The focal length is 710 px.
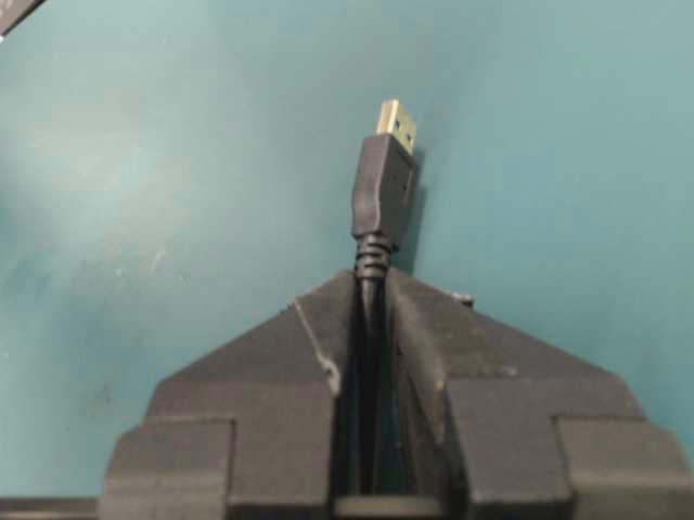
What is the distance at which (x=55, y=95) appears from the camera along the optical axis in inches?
6.61

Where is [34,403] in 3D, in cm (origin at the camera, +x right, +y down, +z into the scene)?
(-6.1, 2.6, 13.9)

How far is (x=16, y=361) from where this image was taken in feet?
0.467

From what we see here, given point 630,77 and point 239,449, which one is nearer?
point 239,449

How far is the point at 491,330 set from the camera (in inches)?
3.98

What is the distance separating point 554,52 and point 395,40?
40 millimetres

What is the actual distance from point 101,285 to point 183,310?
1.9 cm

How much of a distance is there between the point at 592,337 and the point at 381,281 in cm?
4.6

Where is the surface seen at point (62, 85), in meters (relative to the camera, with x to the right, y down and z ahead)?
(-0.067, -0.045, 0.169)

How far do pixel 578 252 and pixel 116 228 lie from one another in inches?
4.00

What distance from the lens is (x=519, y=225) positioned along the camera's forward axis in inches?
6.20

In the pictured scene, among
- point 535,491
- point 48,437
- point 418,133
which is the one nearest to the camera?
point 535,491

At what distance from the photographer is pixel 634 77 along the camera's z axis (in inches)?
6.78

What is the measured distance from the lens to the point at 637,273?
154 mm

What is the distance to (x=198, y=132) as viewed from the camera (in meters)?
0.164

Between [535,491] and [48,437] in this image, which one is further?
[48,437]

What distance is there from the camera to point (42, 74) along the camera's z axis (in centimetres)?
17.0

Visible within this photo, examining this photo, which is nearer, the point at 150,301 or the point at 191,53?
the point at 150,301

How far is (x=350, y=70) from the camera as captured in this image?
0.173 metres

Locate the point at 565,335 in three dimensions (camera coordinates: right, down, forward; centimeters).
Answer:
(4.7, 1.4, 14.7)

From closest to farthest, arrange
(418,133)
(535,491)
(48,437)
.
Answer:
1. (535,491)
2. (48,437)
3. (418,133)

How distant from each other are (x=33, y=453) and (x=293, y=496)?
0.090 metres

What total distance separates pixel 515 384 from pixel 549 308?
0.247 ft
